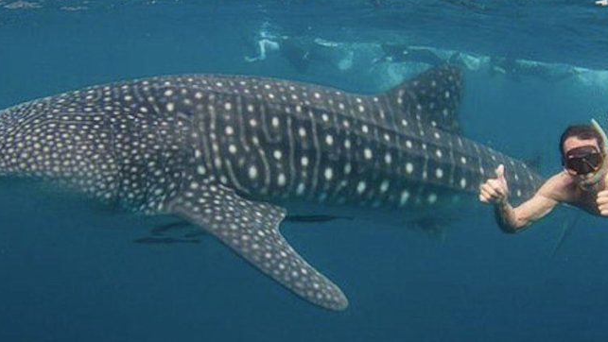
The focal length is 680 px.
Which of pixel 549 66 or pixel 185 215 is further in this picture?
pixel 549 66

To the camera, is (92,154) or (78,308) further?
(78,308)

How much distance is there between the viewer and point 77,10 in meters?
28.5

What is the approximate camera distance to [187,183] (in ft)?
26.3

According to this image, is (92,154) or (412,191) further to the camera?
(412,191)

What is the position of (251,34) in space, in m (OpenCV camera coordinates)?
(-2.87, -7.38, 36.28)

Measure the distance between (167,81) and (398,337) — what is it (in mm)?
23754

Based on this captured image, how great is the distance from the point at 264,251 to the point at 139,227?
2284 millimetres

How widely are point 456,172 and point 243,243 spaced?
4.18 m

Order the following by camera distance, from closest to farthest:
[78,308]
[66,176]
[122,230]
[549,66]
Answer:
[66,176]
[122,230]
[78,308]
[549,66]

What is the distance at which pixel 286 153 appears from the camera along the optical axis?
28.1 feet

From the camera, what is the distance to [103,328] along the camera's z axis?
26.3 metres

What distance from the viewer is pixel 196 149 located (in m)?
8.14

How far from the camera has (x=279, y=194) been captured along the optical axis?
28.2 feet

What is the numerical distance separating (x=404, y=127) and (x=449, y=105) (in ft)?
3.20

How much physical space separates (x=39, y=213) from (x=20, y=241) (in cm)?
2440

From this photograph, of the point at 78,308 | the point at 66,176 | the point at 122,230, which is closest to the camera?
the point at 66,176

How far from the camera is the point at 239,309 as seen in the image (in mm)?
28809

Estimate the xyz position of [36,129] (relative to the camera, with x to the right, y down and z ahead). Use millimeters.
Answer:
(-3059, -470, 7642)

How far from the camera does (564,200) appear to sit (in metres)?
6.84

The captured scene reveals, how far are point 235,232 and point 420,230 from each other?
14.8 feet

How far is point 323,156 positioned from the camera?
8.77 m

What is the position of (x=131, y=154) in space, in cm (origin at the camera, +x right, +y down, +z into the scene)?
(-201, -19, 784)
